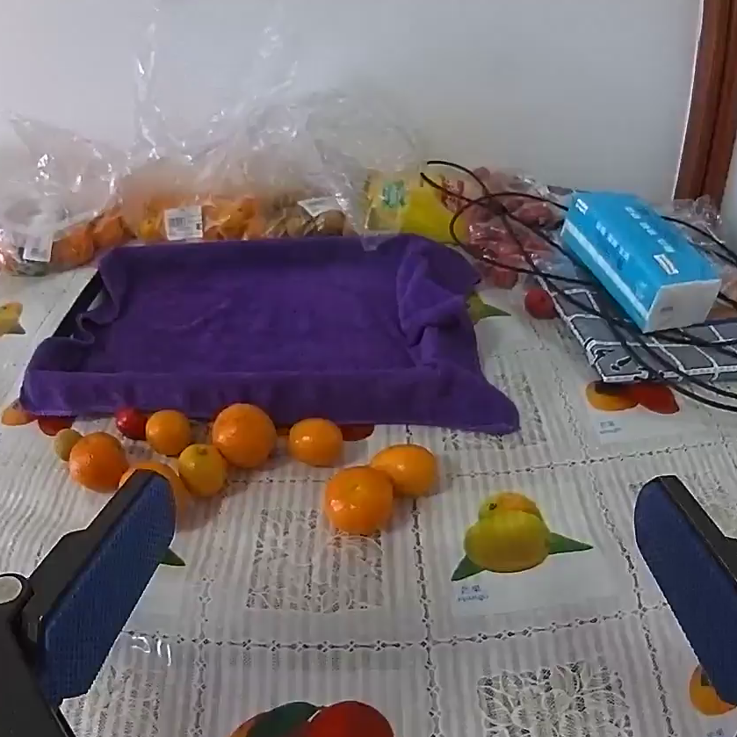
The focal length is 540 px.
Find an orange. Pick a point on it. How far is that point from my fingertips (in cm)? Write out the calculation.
Where the fingertips would meet: pixel (410, 471), depth ≈ 12.9 cm
Orange: pixel (358, 498), depth ≈ 29.9 cm
Ahead = object depth - fingertip depth = 29.9 - 12.9 = 17.0 cm
Right of the fingertips ≈ -2.8 cm
Down from the fingertips ≈ 6.5 cm
Total distance = √(ahead² + right² + down²) = √(17.0² + (-2.8)² + 6.5²) = 18.4 cm
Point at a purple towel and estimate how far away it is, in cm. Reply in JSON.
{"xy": [343, 331], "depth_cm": 46.1}
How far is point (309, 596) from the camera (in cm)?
26.9
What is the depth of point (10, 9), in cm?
48.5
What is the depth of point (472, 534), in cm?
30.9
